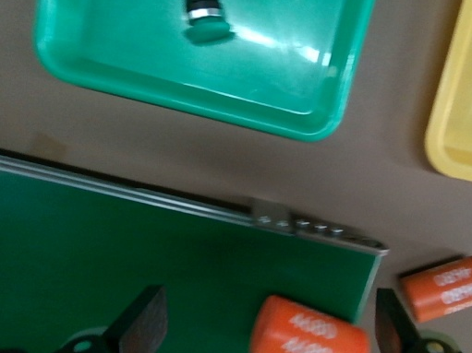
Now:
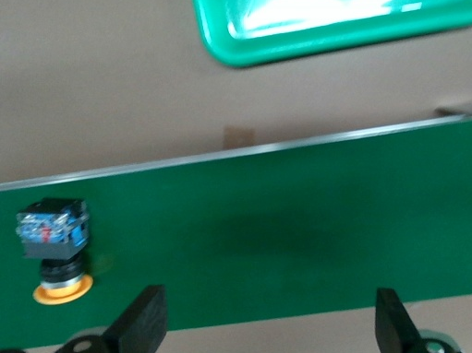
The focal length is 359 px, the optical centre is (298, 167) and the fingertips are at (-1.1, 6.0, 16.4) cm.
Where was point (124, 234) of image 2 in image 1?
out of view
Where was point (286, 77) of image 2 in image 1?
[116, 112]
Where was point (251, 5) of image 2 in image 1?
[106, 30]
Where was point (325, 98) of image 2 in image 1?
[148, 147]
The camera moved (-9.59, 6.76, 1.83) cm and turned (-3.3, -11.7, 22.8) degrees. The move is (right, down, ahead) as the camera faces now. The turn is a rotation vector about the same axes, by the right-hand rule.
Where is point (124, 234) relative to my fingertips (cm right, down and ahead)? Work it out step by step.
Same point in image 1: out of view, so can't triangulate
Depth ≈ 29.0 cm
Right of the camera ≈ -14.2 cm
Down from the camera ≈ 5.5 cm
Offset = (right, down, depth) − fingertips = (-14.2, 5.5, 29.0) − (-1.1, 6.0, 16.4) = (-13.1, -0.5, 12.6) cm
Between the fingers? no
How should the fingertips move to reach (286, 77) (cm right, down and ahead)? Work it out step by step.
Same point in image 1: (116, 112)
Lens distortion: small
Without the rotation = (116, 112) rotated by (3.3, 11.7, -22.8) degrees = (188, 152)
Disparity in x = 188 − 286 = -98 px
Pixels from centre = 188 − 298 = -110 px
Depth = (focal length × move right − pixels from centre × move ahead) / disparity = (359 × (-9.59) − (-110) × 1.83) / (-98) = (-3442.81 − (-201.3)) / (-98) = -3241.51 / (-98) = 33.1 cm
Right of the camera = (x − centre x) × depth / focal length = (286 − 298) × 33.1 / 359 = -1.1 cm
Down from the camera = (y − centre y) × depth / focal length = (77 − 167) × 33.1 / 359 = -8.3 cm
Offset = (right, down, depth) − fingertips = (-1.1, -8.3, 33.1) − (-1.1, 6.0, 16.4) = (0.0, -14.3, 16.7) cm
Between the fingers? no
